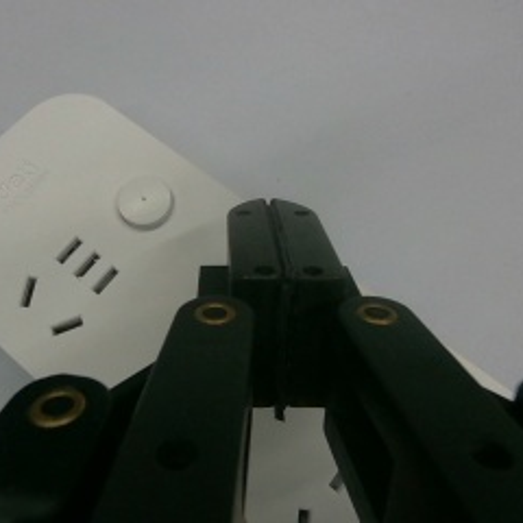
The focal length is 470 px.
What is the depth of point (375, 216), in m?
0.158
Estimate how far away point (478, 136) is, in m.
0.167
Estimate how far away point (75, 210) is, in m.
0.124
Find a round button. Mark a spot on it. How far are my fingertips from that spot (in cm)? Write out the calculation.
Where the fingertips would meet: at (275, 270), depth ≈ 11.2 cm
Round button: at (144, 195), depth ≈ 12.3 cm
Ahead = object depth - fingertip depth = 12.3 - 11.2 = 1.1 cm
Right of the fingertips ≈ -3.3 cm
Down from the fingertips ≈ -1.9 cm
Total distance = √(ahead² + right² + down²) = √(1.1² + (-3.3)² + (-1.9)²) = 4.0 cm
